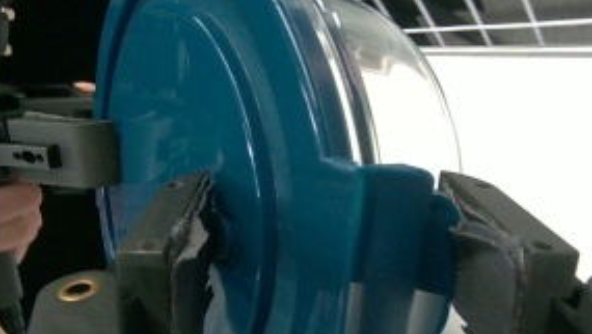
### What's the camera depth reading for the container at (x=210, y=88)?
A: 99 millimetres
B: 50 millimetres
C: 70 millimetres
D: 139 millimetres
A

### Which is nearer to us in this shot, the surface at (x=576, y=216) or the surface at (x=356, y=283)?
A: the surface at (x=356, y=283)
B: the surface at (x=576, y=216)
A

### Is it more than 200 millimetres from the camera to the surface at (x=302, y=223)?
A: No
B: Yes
A

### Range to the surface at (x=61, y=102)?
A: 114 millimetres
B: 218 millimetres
B

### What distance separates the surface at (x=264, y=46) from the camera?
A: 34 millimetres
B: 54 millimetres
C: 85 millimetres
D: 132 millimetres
C

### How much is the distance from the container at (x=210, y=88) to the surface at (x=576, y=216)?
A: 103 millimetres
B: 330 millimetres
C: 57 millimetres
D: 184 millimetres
B

